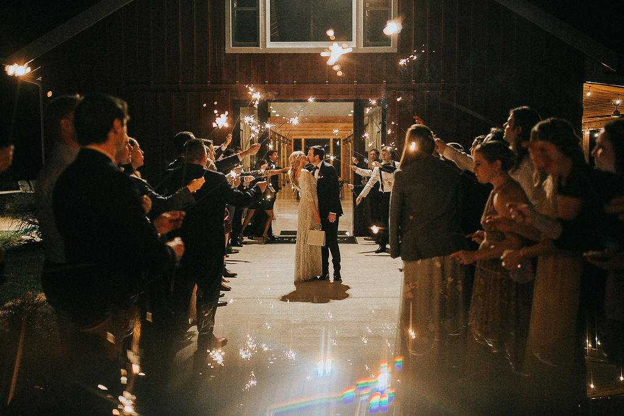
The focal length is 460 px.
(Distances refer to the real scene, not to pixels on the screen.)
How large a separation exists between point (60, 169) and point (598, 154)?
3458 mm

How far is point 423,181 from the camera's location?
3547 mm

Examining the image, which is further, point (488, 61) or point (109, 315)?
point (488, 61)

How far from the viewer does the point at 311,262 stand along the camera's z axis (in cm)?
657

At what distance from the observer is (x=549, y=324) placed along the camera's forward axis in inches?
113

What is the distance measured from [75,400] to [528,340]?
305 centimetres

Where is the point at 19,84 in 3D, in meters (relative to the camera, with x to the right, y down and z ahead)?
(-5.89, -2.49, 9.20)

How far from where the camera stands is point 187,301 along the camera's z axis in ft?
13.3

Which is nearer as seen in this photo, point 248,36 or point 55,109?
point 55,109

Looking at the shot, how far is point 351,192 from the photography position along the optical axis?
34.4 feet

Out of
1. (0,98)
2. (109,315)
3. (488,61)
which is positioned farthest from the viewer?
(488,61)

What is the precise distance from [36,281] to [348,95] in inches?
287

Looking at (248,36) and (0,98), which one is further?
(248,36)

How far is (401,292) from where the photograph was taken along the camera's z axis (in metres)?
3.81

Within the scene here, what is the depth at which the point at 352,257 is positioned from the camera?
28.1 ft

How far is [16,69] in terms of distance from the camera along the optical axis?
9.38 meters

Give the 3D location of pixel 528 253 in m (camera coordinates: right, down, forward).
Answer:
(1.38, 0.29, 2.91)

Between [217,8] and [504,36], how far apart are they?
21.5ft

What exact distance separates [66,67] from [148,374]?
9357 millimetres

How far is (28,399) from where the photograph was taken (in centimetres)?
308

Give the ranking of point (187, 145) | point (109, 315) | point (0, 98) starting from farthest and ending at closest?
point (0, 98) > point (187, 145) > point (109, 315)

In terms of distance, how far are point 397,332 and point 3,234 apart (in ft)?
28.9

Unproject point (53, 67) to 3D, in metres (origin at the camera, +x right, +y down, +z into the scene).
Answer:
(-5.88, -3.20, 10.42)
